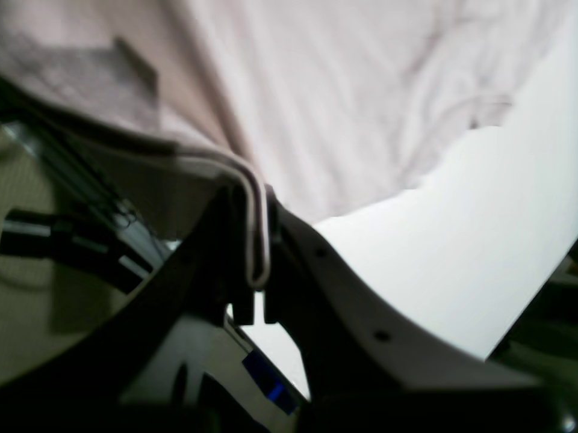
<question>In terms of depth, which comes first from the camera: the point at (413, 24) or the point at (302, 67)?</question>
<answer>the point at (302, 67)</answer>
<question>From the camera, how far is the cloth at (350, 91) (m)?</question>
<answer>0.204m</answer>
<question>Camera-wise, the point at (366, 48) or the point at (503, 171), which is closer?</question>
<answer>the point at (366, 48)</answer>
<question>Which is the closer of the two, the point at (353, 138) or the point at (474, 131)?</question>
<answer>the point at (353, 138)</answer>
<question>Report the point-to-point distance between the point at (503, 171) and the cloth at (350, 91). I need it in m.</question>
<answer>0.274m</answer>
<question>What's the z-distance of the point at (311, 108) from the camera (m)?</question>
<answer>0.190m</answer>
